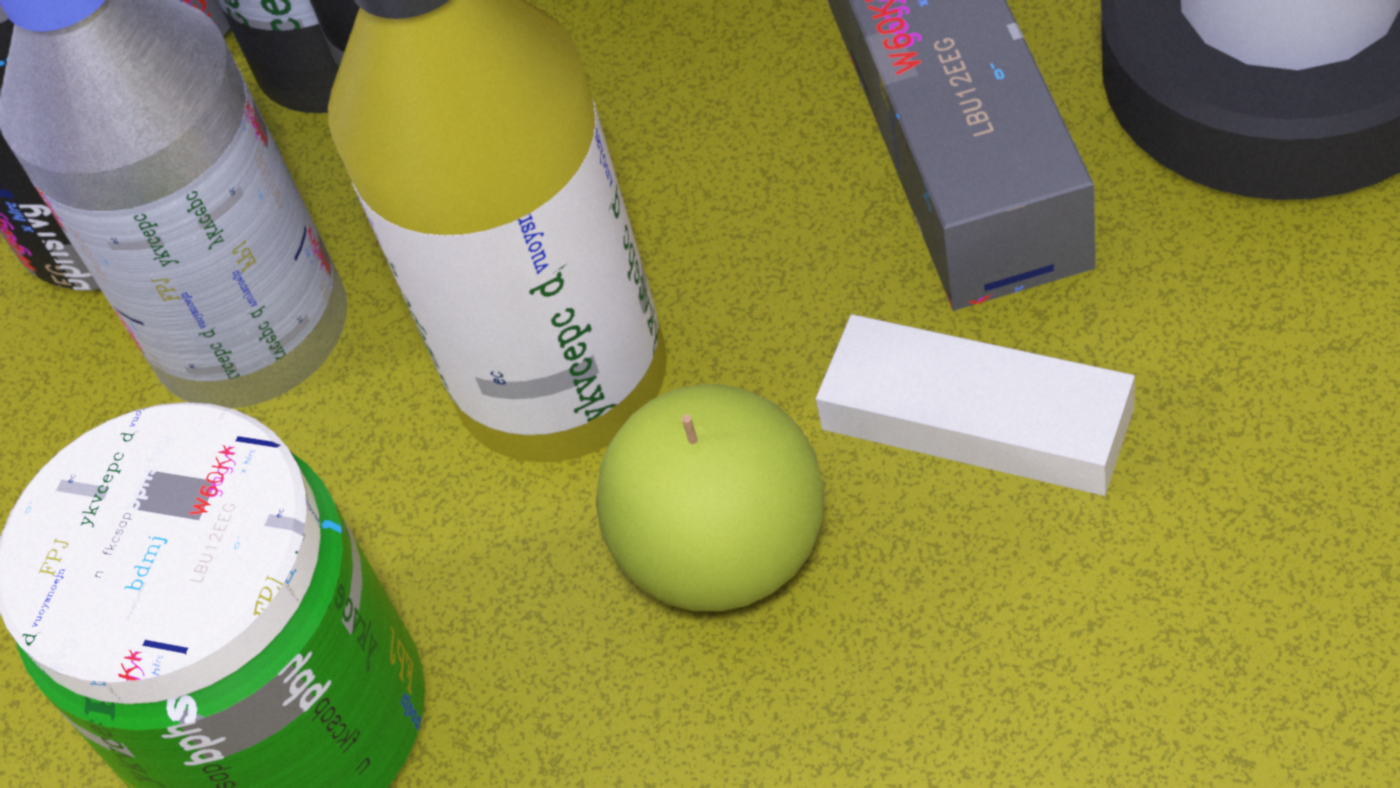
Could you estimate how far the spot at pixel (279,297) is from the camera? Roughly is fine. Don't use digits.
Sixty-three centimetres
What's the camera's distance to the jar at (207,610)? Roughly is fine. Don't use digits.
Forty-nine centimetres
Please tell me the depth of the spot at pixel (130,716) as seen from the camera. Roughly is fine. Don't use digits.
Fifty centimetres
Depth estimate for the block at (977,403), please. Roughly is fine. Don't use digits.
Sixty centimetres
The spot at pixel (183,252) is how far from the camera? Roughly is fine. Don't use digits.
Sixty centimetres
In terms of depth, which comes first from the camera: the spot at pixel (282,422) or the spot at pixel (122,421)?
The spot at pixel (122,421)
